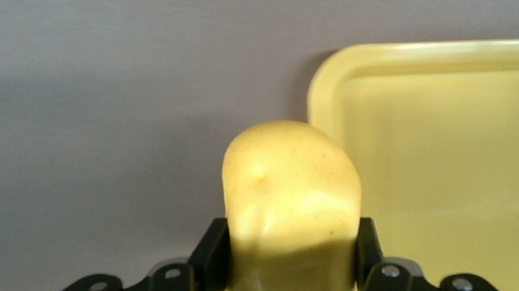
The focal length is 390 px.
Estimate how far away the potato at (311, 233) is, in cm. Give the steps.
True size ≈ 4.4 cm
Edge pixels: (230, 233), (356, 233)
Size in pixels = 356 − 230 = 126 px
Depth = focal length × true size / size in pixels = 390 × 4.4 / 126 = 13.6 cm
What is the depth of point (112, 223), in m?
0.278
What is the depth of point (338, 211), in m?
0.135
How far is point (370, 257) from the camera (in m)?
0.128
